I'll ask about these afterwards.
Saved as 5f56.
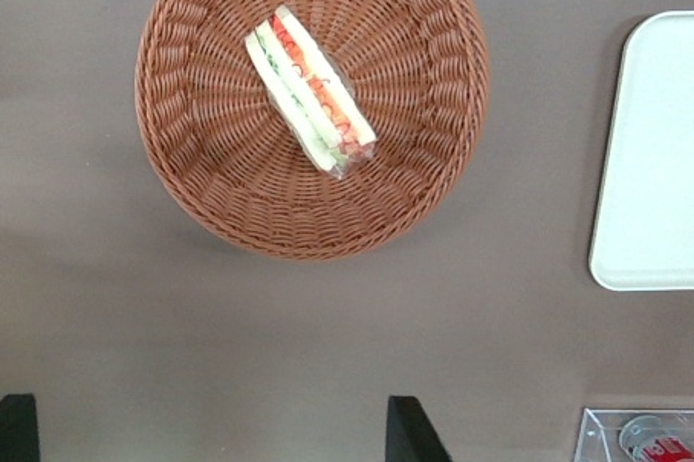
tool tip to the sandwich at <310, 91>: 32.9 centimeters
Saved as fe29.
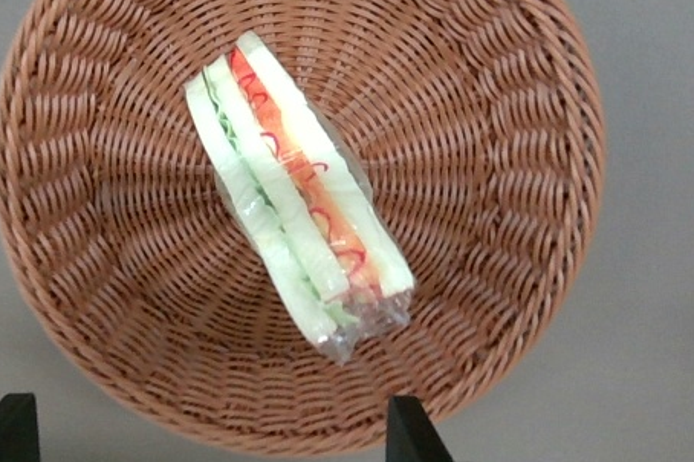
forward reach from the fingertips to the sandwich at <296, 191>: 8.6 centimeters
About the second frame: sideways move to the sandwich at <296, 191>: Right: 2.7 centimeters
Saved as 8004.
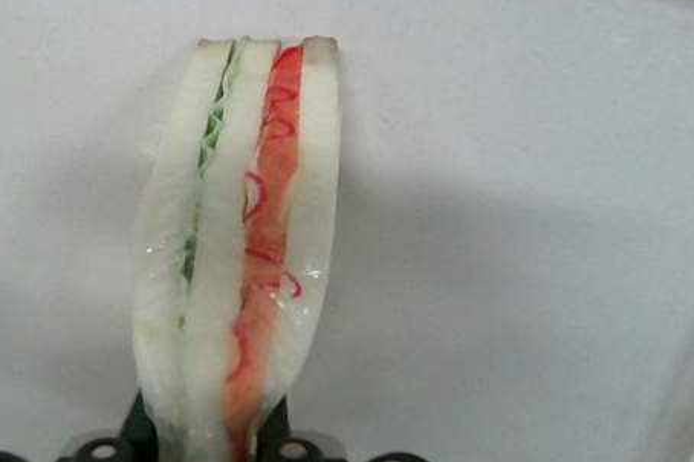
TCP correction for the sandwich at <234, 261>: Right: 0.6 centimeters, up: 4.6 centimeters
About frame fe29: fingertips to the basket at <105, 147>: Left: 7.2 centimeters, up: 6.1 centimeters, forward: 17.4 centimeters
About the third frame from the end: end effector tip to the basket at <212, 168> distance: 40.6 centimeters
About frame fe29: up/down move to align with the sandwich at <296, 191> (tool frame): Up: 4.8 centimeters
